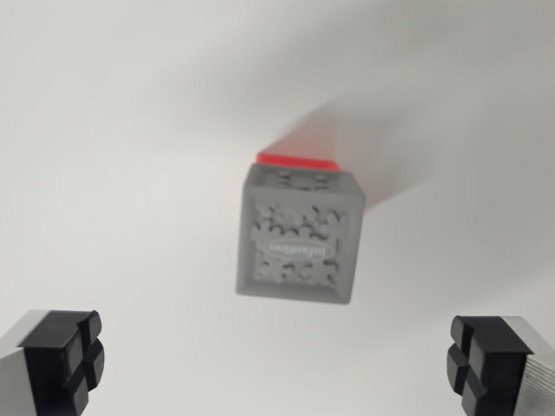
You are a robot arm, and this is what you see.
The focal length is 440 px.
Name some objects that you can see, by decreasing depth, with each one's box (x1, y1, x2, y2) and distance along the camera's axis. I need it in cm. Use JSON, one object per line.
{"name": "red block", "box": [257, 152, 340, 171], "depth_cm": 28.3}
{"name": "gray toy block", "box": [237, 164, 365, 303], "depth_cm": 19.6}

